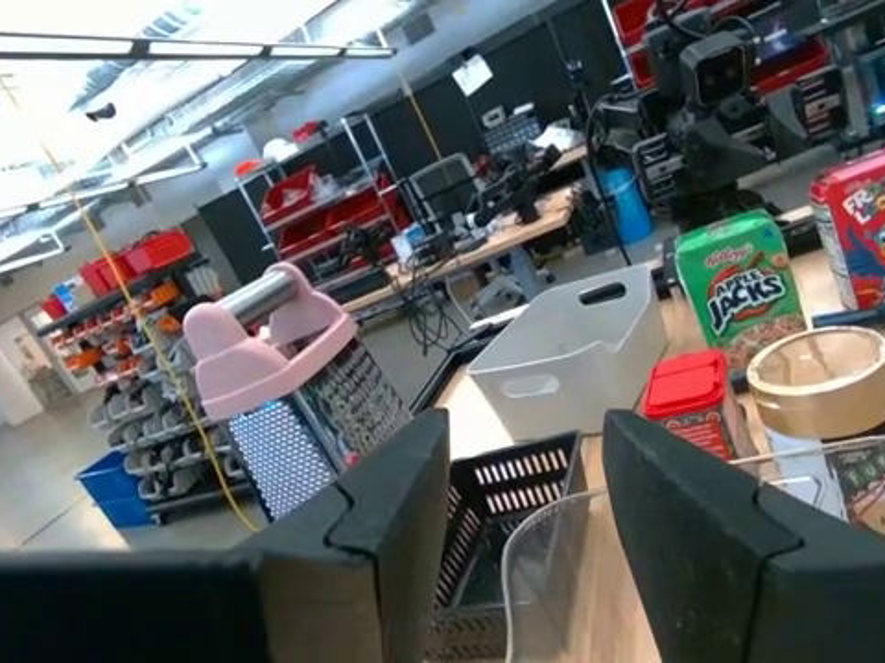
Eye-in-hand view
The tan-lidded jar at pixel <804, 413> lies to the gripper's right.
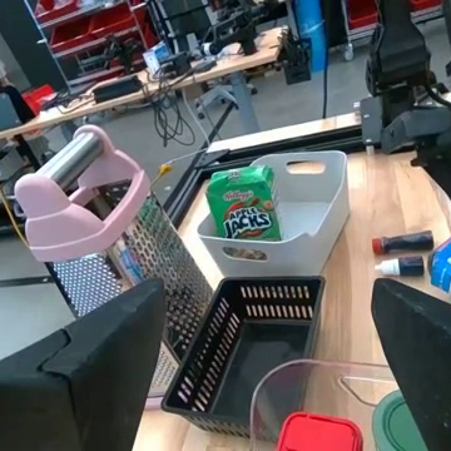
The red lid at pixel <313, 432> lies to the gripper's right.
